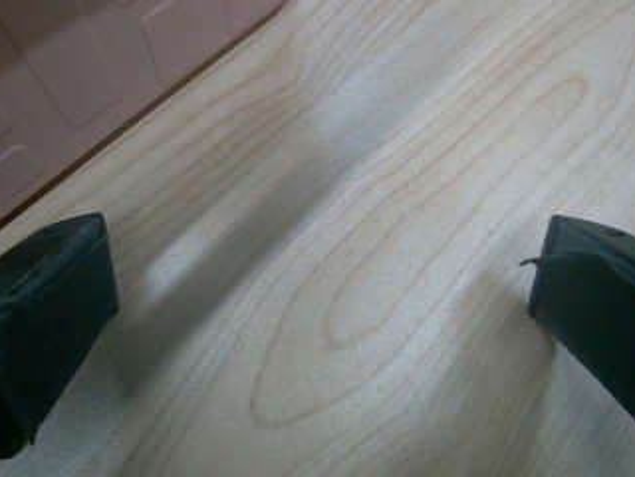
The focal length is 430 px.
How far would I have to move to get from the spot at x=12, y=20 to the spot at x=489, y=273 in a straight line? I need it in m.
0.11
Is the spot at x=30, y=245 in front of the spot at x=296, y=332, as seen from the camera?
Yes
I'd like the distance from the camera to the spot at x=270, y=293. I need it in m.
0.10
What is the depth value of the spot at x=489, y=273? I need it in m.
0.10
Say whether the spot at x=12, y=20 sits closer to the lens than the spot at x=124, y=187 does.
Yes
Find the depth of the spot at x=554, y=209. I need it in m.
0.11
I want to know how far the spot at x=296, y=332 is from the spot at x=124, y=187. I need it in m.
0.06
